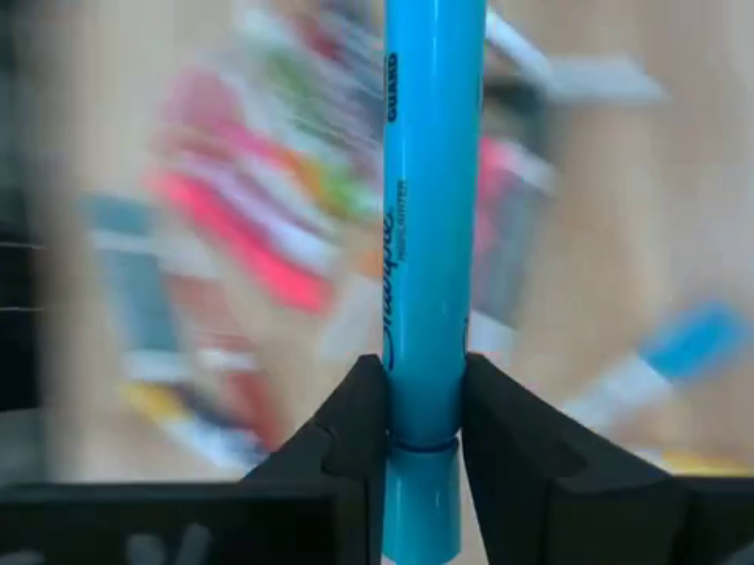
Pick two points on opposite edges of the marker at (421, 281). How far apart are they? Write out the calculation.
Real size ~ 1.5 cm
Opposite edges: (384, 281), (470, 282)
Apparent size = sqrt((470 - 384)**2 + (282 - 281)**2) = 86 px
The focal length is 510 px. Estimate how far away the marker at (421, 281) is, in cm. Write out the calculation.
Distance = focal length * real size / apparent size = 510 * 1.5 / 86 = 8.9 cm
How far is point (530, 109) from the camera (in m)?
0.243
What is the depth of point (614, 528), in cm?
4.6
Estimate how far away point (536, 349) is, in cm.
23.8
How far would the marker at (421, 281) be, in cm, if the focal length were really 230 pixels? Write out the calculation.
Distance = focal length * real size / apparent size = 230 * 1.5 / 86 = 4.0 cm
